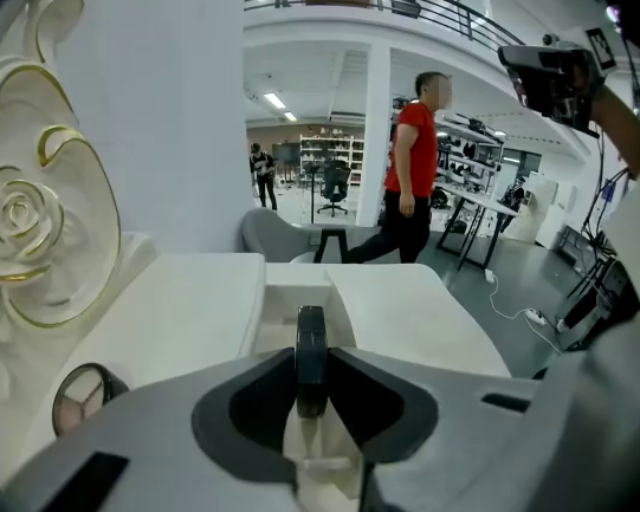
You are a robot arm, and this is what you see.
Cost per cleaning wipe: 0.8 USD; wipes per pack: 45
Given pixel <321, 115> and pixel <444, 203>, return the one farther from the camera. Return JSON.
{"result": "pixel <321, 115>"}

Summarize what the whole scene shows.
A gripper holds a dark object above white furniture, with an ornate white and gold rose decoration on the left. Behind it is a large indoor workspace with shelves, tables and an upper level with a railing. A person in a red shirt is walking by, and another person stands farther back.

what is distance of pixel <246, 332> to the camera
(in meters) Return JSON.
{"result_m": 0.106}

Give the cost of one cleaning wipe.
0.8 USD

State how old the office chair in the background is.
I can't tell the chair's age from the photo.

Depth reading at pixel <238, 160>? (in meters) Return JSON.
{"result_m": 0.439}

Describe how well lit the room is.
The room is brightly lit, with ceiling lights visible in the background.

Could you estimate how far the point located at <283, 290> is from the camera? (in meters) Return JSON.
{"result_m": 0.166}

